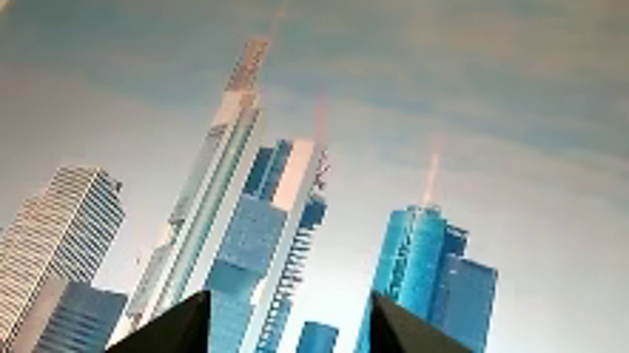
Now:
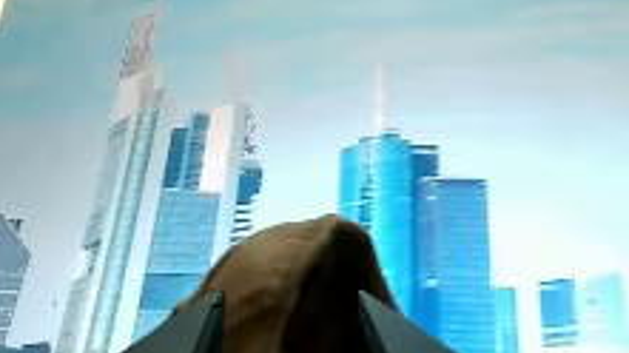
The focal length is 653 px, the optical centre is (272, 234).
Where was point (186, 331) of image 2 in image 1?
on the gripper
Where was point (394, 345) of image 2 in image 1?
on the gripper
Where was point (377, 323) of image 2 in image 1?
on the gripper
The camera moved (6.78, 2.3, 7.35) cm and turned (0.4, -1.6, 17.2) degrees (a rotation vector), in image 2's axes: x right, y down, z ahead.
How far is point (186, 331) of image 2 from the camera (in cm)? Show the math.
Match in image 1: it moves with the camera, so can't triangulate
Depth ≈ 13.5 cm
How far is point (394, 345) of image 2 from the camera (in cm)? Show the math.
Match in image 1: it moves with the camera, so can't triangulate
Depth ≈ 13.0 cm
